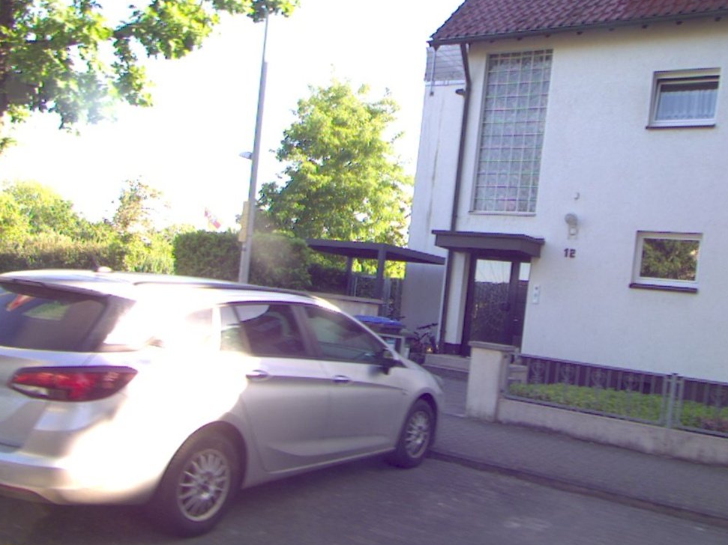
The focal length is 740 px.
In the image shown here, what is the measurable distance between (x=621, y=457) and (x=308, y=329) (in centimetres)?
403

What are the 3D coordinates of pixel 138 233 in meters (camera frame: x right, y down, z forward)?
(-7.89, -1.30, 26.87)

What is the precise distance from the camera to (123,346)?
4.12m

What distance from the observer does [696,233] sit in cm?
1240

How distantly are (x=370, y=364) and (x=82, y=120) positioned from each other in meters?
4.64

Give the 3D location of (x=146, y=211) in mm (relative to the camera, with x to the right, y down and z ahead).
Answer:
(-7401, -1989, 26130)

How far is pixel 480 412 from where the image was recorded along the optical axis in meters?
9.09

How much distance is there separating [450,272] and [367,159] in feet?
64.5

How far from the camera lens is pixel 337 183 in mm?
35511

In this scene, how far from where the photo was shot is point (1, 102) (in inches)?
305

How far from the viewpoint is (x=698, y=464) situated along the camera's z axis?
24.6 feet

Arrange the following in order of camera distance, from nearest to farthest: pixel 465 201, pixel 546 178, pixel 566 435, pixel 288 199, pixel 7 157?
pixel 7 157 → pixel 566 435 → pixel 546 178 → pixel 465 201 → pixel 288 199

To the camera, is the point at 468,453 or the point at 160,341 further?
the point at 468,453

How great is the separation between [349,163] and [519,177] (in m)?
20.1

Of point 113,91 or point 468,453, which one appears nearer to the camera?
point 468,453

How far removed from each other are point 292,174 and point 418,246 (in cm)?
1918

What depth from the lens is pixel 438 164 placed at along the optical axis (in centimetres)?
1844

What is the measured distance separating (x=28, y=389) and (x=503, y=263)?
1182cm

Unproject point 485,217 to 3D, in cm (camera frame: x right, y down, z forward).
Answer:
(245, -106, 1482)

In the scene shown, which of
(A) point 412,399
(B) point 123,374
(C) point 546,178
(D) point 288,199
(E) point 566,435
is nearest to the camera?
(B) point 123,374

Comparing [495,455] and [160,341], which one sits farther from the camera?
[495,455]

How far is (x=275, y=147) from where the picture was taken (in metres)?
39.9

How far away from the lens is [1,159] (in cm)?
782
